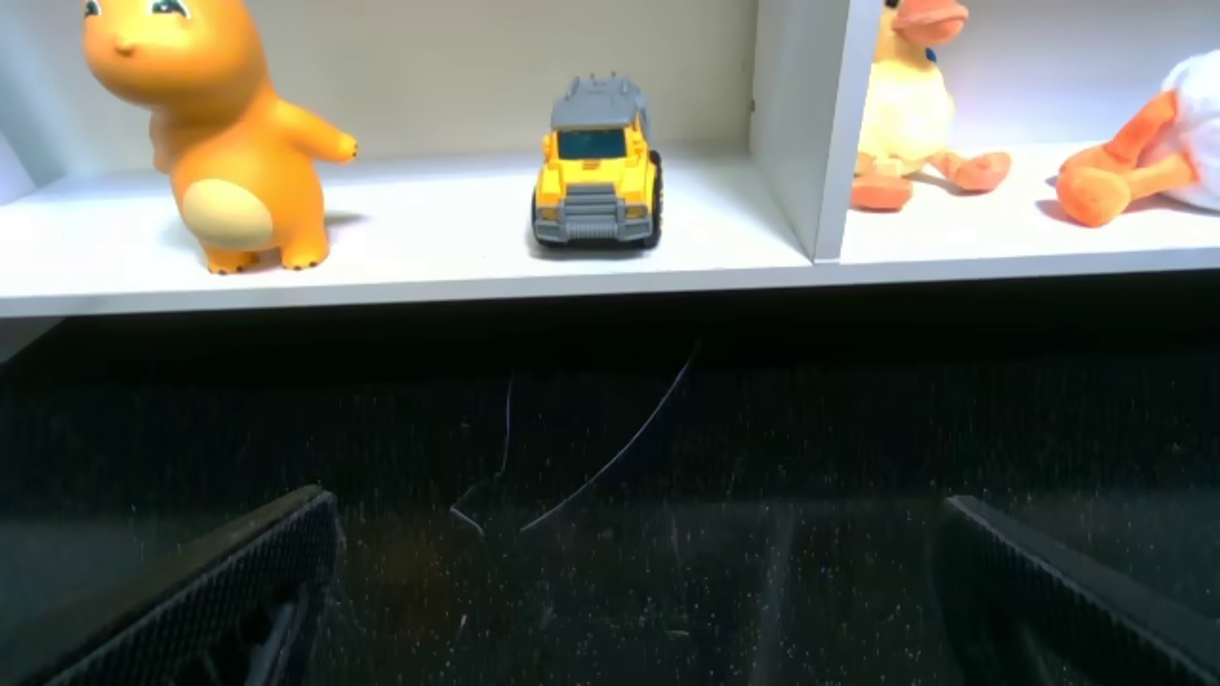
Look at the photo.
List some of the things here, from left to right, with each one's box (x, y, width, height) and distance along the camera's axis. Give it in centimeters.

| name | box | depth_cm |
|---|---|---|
| orange dinosaur figurine | [84, 0, 274, 274] | 28.5 |
| yellow toy truck | [532, 74, 129, 174] | 28.2 |
| yellow duck plush toy | [852, 0, 158, 212] | 33.9 |
| orange dinosaur figurine | [1056, 50, 164, 179] | 31.8 |

